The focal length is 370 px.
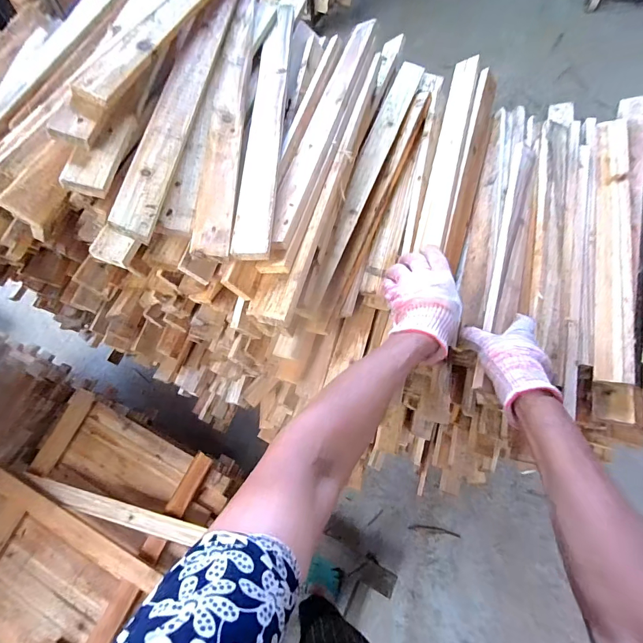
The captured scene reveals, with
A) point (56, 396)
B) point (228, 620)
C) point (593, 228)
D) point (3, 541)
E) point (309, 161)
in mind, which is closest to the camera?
point (228, 620)

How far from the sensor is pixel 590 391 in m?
0.571

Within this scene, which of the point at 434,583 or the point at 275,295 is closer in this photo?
the point at 275,295

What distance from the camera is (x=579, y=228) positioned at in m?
0.634

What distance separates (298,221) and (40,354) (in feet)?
4.523

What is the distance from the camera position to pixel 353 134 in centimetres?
55.7

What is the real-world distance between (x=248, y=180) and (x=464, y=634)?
1.415 metres

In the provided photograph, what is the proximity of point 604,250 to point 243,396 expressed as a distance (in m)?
0.765

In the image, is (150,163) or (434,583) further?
(434,583)

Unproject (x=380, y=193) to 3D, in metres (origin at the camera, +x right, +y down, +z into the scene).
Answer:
(0.094, -0.209, 0.605)

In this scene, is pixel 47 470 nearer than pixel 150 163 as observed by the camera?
No

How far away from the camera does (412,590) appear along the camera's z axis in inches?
47.31

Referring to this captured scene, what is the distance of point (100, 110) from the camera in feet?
1.257

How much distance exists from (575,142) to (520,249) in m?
0.275

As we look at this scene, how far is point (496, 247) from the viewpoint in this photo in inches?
22.92

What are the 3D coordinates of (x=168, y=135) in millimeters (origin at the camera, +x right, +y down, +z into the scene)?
(-180, -218, 415)

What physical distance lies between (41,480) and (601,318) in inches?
45.74

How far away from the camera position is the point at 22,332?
5.463 feet

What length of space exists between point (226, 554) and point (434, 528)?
1.278 meters

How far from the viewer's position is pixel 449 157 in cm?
63.6

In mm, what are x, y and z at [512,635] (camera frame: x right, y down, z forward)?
(567, 942, 1146)

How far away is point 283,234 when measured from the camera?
16.73 inches

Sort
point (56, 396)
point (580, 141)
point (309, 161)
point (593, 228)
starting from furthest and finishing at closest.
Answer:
point (56, 396), point (580, 141), point (593, 228), point (309, 161)
